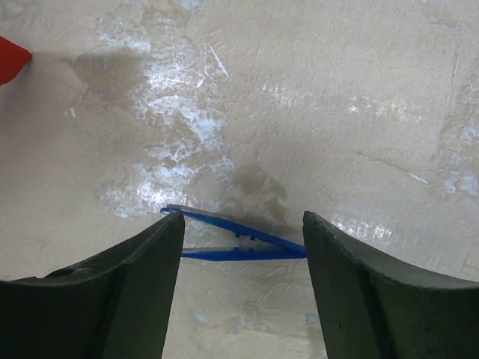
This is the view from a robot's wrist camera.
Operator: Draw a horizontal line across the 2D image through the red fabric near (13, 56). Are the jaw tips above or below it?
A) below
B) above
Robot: A) below
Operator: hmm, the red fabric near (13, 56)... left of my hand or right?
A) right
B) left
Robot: B) left
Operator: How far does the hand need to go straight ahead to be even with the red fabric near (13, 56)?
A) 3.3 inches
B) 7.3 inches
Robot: A) 3.3 inches
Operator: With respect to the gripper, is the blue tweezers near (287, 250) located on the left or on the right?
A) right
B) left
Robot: A) right
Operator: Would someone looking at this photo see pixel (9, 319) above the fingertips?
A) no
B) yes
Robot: A) no
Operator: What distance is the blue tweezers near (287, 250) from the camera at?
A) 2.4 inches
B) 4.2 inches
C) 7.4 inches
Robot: C) 7.4 inches
